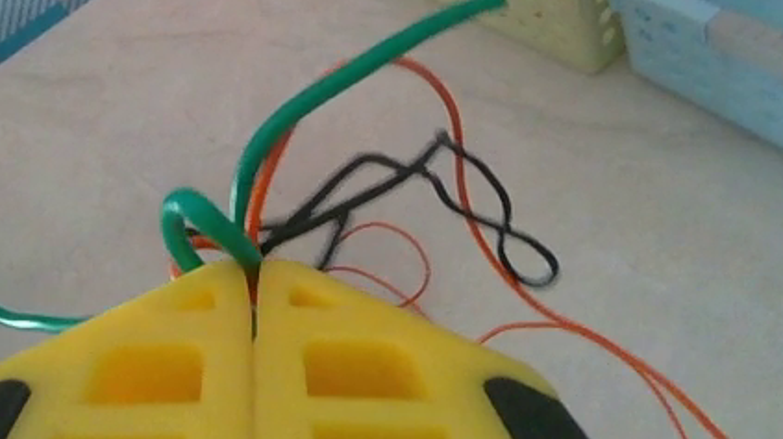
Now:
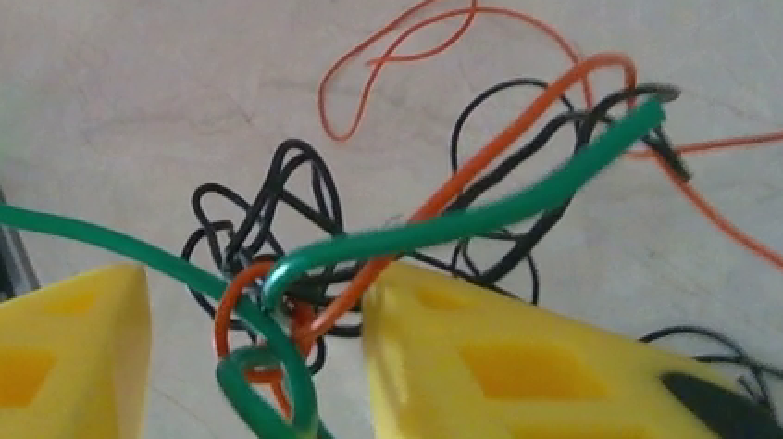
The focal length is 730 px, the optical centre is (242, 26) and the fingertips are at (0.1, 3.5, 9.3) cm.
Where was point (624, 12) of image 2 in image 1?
[587, 399]
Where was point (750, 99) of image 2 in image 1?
out of view
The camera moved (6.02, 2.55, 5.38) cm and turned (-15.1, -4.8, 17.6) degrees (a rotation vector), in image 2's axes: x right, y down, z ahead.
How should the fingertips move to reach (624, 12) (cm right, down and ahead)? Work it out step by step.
In image 1: (587, 399)
Lens distortion: small
With the camera's turn undone = (587, 399) rotated by (15.1, 4.8, -17.6) degrees = (702, 72)
Shift in x = 702 - 624 = 78 px
Pixels from centre = 702 - 242 = 460 px
Depth = (focal length · move right - pixels from centre · move ahead) / shift = (730 · 6.02 - 460 · 5.38) / 78 = (4394.6 - 2474.8) / 78 = 1919.8 / 78 = 24.6 cm
Right of the camera = (x - centre x) · depth / focal length = (624 - 242) · 24.6 / 730 = 12.9 cm
Down from the camera = (y - centre y) · depth / focal length = (12 - 26) · 24.6 / 730 = -0.5 cm
From the fingertips = (right, down, depth) - fingertips = (12.9, -0.5, 24.6) - (0.1, 3.5, 9.3) = (12.8, -4.0, 15.3) cm
Between the fingers? no
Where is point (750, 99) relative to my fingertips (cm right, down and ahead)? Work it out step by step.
In image 1: out of view, so can't triangulate
Depth by eye ≈ 21.0 cm
Right of the camera ≈ 14.8 cm
Down from the camera ≈ 2.1 cm
From the fingertips = (right, down, depth) - fingertips = (14.8, 2.1, 21.0) - (0.1, 3.5, 9.3) = (14.7, -1.4, 11.7) cm
Between the fingers? no
